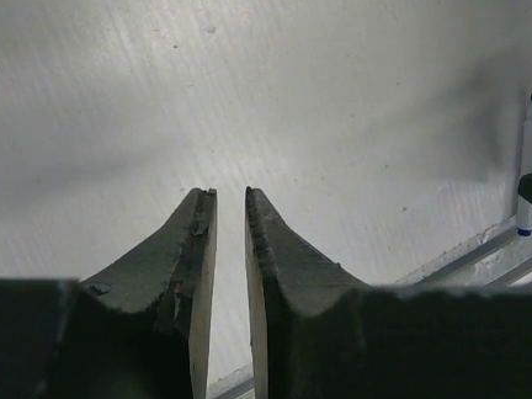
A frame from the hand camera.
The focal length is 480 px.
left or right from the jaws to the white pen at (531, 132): right
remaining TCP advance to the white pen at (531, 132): 4.2 in
